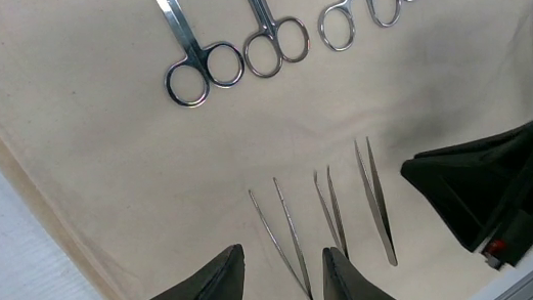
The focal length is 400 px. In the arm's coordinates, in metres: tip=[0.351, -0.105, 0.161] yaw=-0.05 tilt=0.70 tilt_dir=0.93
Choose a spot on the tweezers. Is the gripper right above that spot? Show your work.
Tweezers: at (376, 204)
Where the gripper would land: (203, 173)
Error right in the image ≈ 0.147 m
Error up in the image ≈ -0.041 m
Image right, in the arm's axes = (cos(yaw), sin(yaw)) = (cos(-0.05), sin(-0.05)) = (0.999, -0.050)
Image up, in the arm's axes = (-sin(yaw), cos(yaw)) = (0.050, 0.999)
Move = error right × image right + error up × image up = 0.147 × (0.999, -0.050) + (-0.041) × (0.050, 0.999) = (0.145, -0.048) m
Target = tip + move = (0.351, -0.105) + (0.145, -0.048) = (0.496, -0.153) m
Distance to move = √(0.145² + (-0.048)²) = 0.153 m
Lined up (within 0.02 m)? 0.153 ≥ 0.02, so no
